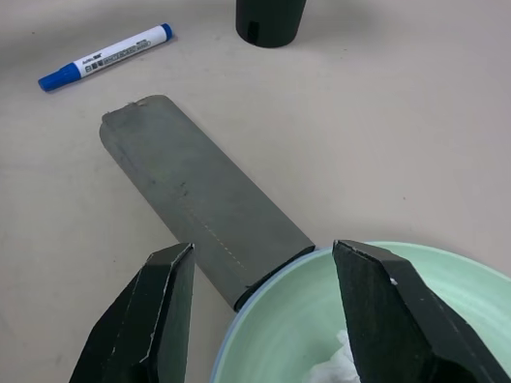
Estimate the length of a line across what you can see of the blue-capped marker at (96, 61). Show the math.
Actual size ≈ 9.8 cm
Endpoints: (41, 86), (170, 29)
Size in pixels = √((170 − 41)² + (86 − 29)²) = 141 px
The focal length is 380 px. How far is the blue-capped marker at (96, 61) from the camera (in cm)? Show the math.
Depth = focal length × actual size ÷ size in pixels = 380 × 9.8 ÷ 141 = 26.4 cm
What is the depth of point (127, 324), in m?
0.062
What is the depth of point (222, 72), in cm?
26.2
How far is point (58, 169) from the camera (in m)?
0.215
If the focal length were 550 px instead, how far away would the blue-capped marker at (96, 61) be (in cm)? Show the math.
Depth = focal length × actual size ÷ size in pixels = 550 × 9.8 ÷ 141 = 38.2 cm
